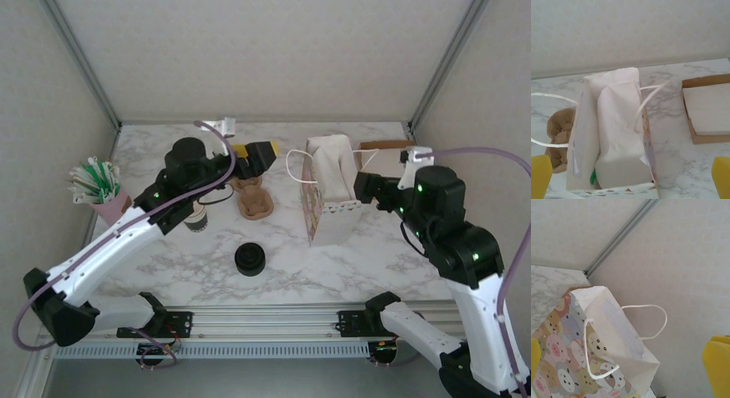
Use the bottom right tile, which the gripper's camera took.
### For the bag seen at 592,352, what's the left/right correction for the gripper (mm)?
left 50 millimeters

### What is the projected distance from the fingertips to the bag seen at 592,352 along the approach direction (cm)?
around 12.3 centimeters

